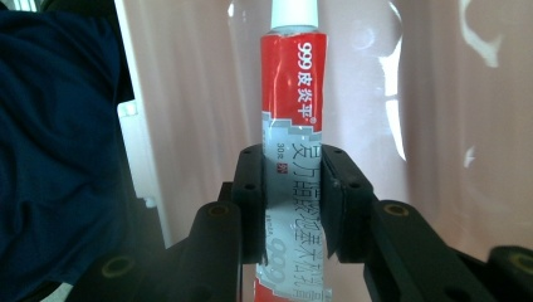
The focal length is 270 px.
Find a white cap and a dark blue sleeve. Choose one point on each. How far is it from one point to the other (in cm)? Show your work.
White cap: pixel (294, 16), depth ~ 8.8 cm
Dark blue sleeve: pixel (63, 195), depth ~ 27.9 cm
Difference in the image plane ~ 23.5 cm
Depth difference = 27.9 - 8.8 = 19.1 cm
Straight-line distance = sqrt(difference in the image plane**2 + depth difference**2) = sqrt(23.5**2 + 19.1**2) = 30.3 cm
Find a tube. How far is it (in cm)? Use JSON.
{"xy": [289, 274], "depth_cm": 9.9}
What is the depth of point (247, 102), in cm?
21.8
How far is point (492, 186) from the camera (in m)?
0.201
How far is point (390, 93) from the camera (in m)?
0.202
